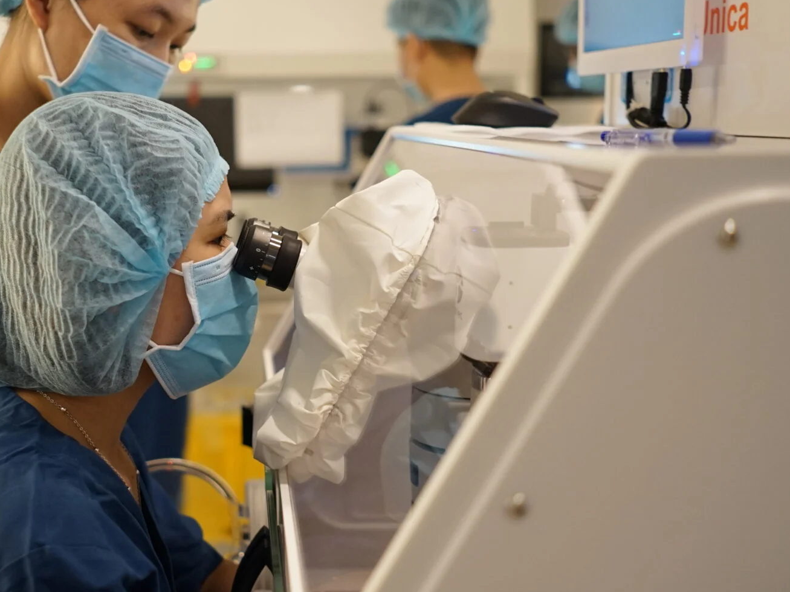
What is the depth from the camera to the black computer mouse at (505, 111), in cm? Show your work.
Edge pixels: (453, 116), (558, 115)
Actual size across the view ≈ 10.8 cm
Size in the image = √((558 − 453)² + (116 − 115)²) = 105 px
Focal length ≈ 1200 px
Depth = focal length × actual size / size in the image = 1200 × 10.8 / 105 = 123.4 cm
